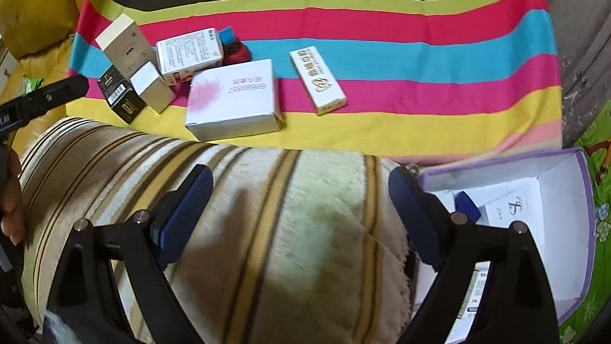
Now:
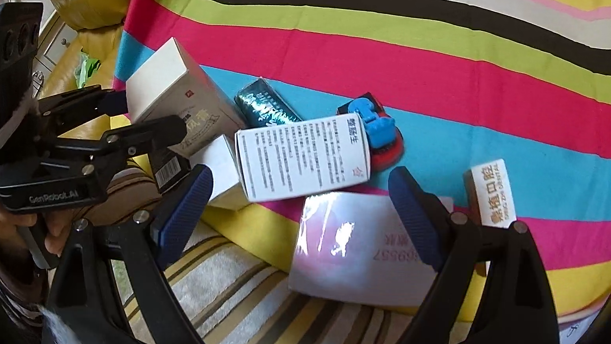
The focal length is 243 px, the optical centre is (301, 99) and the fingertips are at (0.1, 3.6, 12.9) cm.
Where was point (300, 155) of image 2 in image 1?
[186, 48]
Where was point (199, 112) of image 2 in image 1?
[137, 47]
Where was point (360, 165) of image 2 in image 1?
[216, 51]
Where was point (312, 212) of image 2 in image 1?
[196, 81]
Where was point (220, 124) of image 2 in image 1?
[148, 57]
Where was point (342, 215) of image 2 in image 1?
[212, 78]
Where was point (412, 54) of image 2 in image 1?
[262, 14]
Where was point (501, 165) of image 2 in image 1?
[312, 49]
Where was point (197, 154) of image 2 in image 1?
[135, 74]
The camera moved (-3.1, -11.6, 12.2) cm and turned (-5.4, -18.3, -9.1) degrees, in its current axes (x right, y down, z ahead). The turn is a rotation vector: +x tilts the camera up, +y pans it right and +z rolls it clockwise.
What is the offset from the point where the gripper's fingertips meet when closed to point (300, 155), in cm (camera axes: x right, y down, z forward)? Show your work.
Same point in image 1: (186, 48)
Lens distortion: too large to triangulate
Estimated depth ≈ 12.1 cm
Right of the camera = (x − centre x) × depth ÷ focal length = (300 − 301) × 12.1 ÷ 243 = 0.0 cm
Down from the camera = (y − centre y) × depth ÷ focal length = (155 − 99) × 12.1 ÷ 243 = 2.8 cm
Offset = (right, down, depth) − fingertips = (0.0, 2.8, 12.1) − (0.1, 3.6, 12.9) = (-0.1, -0.8, -0.8) cm
If I closed now, would that point be between the fingertips? yes
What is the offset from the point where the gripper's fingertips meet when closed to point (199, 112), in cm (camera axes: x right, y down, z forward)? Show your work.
Same point in image 1: (137, 47)
Lens distortion: too large to triangulate
Estimated depth ≈ 14.3 cm
Right of the camera ≈ -6.4 cm
Down from the camera ≈ 0.8 cm
Offset = (right, down, depth) − fingertips = (-6.4, 0.8, 14.3) − (0.1, 3.6, 12.9) = (-6.5, -2.8, 1.4) cm
If I closed now, would that point be between the fingertips? no
